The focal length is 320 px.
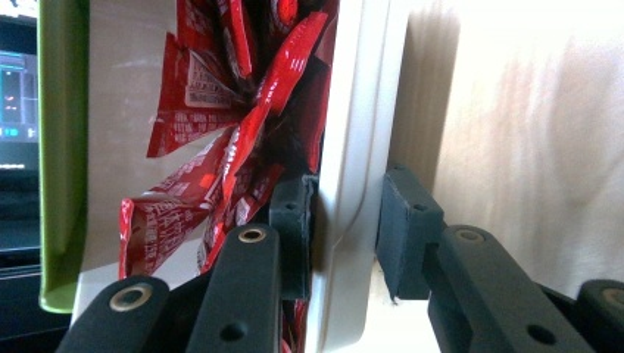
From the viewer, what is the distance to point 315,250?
0.09 m

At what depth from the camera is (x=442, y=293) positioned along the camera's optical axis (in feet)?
0.22

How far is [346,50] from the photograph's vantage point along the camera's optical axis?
0.08 m

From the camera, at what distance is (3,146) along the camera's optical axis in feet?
5.14

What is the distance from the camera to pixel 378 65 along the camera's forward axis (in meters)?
0.08

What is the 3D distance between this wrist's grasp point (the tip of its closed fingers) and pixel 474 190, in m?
0.05

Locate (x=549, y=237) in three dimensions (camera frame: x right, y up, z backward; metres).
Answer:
(0.071, -0.018, -0.094)

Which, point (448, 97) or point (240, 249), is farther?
point (448, 97)

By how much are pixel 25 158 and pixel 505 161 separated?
2147 millimetres

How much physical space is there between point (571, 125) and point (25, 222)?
5.698 feet

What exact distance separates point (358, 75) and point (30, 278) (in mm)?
1261

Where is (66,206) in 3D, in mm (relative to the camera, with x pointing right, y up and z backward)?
(-100, -12, -129)

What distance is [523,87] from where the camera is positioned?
0.10 m

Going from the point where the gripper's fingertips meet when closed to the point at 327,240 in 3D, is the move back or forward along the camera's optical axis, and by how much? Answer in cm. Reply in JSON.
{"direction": "back", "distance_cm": 2.9}

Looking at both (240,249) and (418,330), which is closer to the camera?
(240,249)

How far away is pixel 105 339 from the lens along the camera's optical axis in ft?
0.16

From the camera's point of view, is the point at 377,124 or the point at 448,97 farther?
the point at 448,97

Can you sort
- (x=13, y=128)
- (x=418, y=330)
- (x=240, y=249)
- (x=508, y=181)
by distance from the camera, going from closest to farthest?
(x=240, y=249), (x=508, y=181), (x=418, y=330), (x=13, y=128)

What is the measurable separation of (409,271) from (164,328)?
5.3cm

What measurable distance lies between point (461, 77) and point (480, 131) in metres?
0.02

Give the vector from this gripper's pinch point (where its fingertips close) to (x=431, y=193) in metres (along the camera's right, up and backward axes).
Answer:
(0.039, 0.001, -0.016)

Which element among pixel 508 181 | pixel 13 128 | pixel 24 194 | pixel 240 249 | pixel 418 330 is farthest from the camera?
pixel 13 128

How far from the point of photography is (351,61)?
0.08 meters

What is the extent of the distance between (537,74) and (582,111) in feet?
0.06

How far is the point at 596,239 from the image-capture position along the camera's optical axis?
0.09m

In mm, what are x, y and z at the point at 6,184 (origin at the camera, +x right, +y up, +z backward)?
(-1437, -36, -1492)

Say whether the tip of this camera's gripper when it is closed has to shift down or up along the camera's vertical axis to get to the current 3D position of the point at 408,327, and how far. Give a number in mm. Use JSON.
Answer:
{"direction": "down", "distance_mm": 58}
